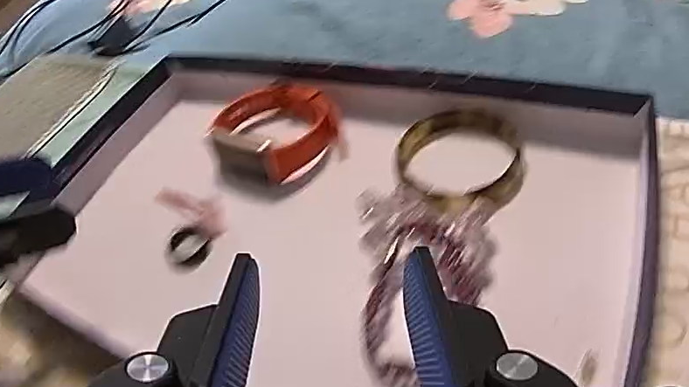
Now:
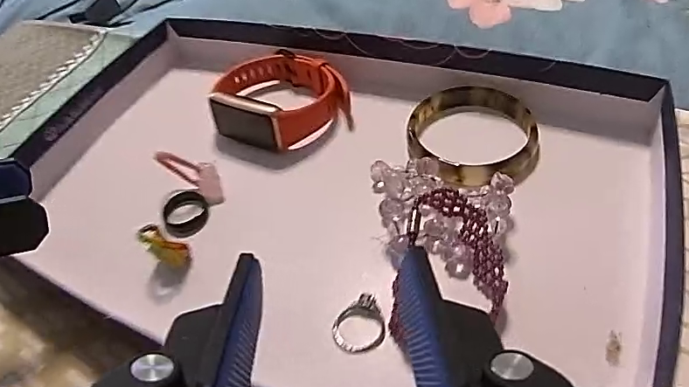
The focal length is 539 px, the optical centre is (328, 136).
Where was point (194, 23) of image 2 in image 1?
[193, 59]
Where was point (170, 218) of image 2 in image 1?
[175, 253]
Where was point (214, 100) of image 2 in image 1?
[213, 136]
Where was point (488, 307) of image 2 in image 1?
hidden
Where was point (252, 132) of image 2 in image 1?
[250, 165]
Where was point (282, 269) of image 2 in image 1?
[277, 298]
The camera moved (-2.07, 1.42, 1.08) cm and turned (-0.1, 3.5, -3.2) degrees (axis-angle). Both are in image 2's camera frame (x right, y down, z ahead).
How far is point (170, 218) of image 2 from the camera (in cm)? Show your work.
Match in image 1: (175, 253)
Lens distortion: too large to triangulate
Depth ≈ 23.5 cm
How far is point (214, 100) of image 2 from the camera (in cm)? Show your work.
Match in image 1: (213, 136)
Lens distortion: small
With the camera's turn undone = (213, 136) rotated by (0.1, -3.5, 3.2) degrees = (178, 128)
Parallax in x = 178 - 214 = -36 px
Pixels from centre = 178 - 328 = -150 px
Depth = (focal length × move right - pixels from centre × move ahead) / parallax = (539 × (-2.07) - (-150) × 1.08) / (-36) = (-1115.73 - (-162)) / (-36) = -953.73 / (-36) = 26.5 cm
